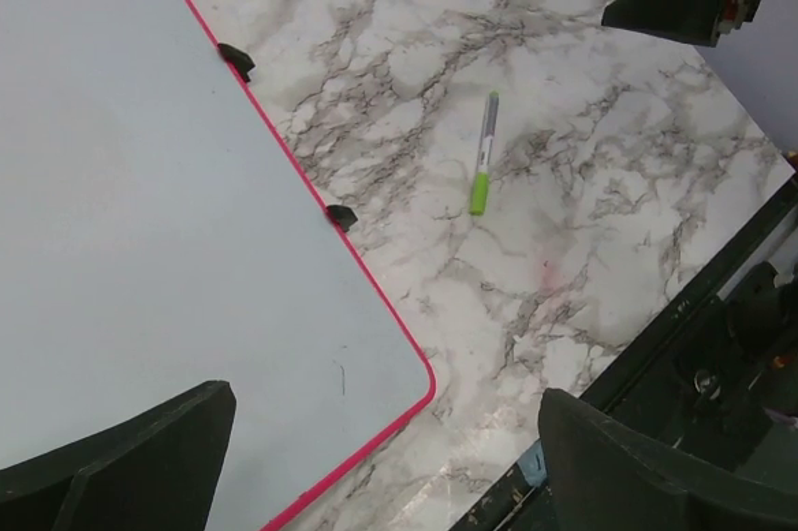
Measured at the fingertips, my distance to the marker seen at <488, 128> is 17.0 inches.
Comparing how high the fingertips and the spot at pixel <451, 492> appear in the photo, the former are higher.
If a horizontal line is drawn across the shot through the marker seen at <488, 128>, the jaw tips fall below it.
